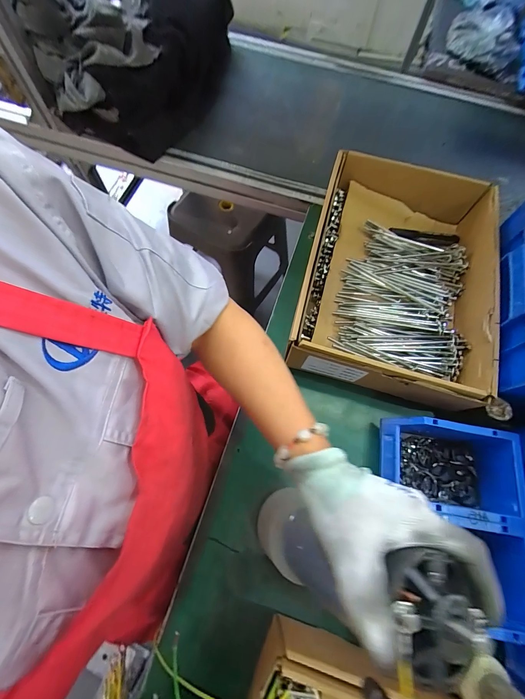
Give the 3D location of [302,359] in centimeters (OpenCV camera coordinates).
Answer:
(5.5, 1.3, 41.7)

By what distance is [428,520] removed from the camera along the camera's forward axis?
0.208 meters

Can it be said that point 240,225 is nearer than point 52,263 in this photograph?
No

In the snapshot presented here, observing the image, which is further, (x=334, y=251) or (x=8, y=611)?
(x=334, y=251)

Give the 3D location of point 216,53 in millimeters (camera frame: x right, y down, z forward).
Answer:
(-101, -646, 668)

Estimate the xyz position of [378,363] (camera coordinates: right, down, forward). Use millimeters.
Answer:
(147, 18, 387)

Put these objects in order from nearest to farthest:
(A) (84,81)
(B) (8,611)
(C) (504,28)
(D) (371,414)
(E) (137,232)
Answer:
(B) (8,611) < (E) (137,232) < (D) (371,414) < (A) (84,81) < (C) (504,28)

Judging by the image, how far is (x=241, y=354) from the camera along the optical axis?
299 mm

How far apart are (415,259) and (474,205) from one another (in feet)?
0.510

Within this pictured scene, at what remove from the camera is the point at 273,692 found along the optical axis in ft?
0.946

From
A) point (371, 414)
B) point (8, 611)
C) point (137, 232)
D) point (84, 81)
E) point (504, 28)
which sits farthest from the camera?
point (504, 28)

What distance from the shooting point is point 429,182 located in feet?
1.716

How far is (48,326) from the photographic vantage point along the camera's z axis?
0.171m

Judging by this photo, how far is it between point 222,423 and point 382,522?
297 millimetres

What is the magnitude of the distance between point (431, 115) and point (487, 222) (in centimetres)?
60.4

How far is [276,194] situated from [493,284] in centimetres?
41.2

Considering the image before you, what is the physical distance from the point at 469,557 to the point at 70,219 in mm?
331

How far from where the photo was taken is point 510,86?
0.776 m

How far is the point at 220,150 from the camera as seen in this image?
751mm

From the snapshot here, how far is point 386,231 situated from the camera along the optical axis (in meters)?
0.504

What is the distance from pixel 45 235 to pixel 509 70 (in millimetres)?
1146

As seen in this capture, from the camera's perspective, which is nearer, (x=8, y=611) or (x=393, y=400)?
(x=8, y=611)

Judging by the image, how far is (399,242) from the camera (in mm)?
505
